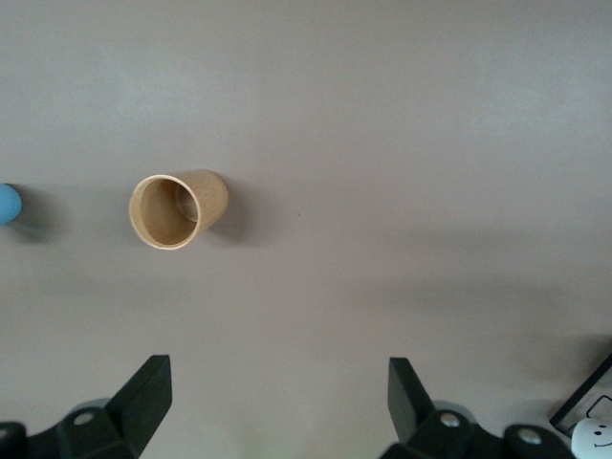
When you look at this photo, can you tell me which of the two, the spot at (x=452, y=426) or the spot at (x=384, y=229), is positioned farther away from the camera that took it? Ranking the spot at (x=452, y=426) and the spot at (x=384, y=229) by depth, the farther comes out as the spot at (x=384, y=229).
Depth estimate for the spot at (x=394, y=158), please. Along the camera's viewing axis, the spot at (x=394, y=158) is 50.1 cm out.
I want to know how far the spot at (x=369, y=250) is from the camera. The depth of the spot at (x=369, y=250) is 53.0 cm.
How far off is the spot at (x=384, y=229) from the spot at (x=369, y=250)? A straight line from the spot at (x=369, y=250) to the spot at (x=384, y=229) would be 3.6 cm long.
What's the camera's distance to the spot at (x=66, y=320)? In camera coordinates, the spot at (x=66, y=320) has a depth of 56.9 cm.
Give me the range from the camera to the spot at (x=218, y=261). The distance between the lens and the spot at (x=218, y=261) is 54.0 cm.
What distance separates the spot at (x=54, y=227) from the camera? From the lens, the spot at (x=54, y=227) is about 53.6 cm away.
